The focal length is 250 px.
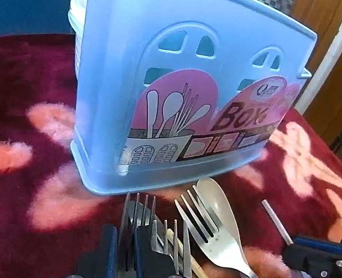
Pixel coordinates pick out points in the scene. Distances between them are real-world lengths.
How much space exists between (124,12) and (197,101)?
2.46 inches

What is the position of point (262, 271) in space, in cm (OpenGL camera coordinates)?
(6.6, -8.7, -14.6)

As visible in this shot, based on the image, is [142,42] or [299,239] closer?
[142,42]

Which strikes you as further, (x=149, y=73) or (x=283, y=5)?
(x=283, y=5)

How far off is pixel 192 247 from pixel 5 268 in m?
0.109

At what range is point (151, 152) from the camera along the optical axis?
0.499 ft

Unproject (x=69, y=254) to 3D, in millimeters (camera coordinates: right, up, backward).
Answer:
(-53, -62, -117)

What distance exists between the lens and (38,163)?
0.531 ft

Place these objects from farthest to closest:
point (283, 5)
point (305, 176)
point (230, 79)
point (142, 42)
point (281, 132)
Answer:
point (283, 5), point (281, 132), point (305, 176), point (230, 79), point (142, 42)

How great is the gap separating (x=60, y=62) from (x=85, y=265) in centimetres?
26.5

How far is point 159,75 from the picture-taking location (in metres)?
0.116

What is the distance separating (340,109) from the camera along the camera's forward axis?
1062 millimetres

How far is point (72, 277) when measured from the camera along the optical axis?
68mm

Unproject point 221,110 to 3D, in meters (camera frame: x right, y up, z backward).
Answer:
(0.030, 0.017, -0.148)

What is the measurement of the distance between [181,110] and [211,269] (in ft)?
0.313

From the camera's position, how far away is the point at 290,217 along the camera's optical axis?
7.71 inches

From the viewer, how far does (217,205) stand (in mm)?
171

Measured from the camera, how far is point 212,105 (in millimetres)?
143

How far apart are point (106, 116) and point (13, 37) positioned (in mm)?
304

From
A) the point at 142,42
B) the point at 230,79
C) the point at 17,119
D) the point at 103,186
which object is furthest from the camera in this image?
the point at 17,119

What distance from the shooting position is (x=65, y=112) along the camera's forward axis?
21.3 cm

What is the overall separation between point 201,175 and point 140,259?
120 millimetres

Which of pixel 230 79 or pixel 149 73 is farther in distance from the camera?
pixel 230 79
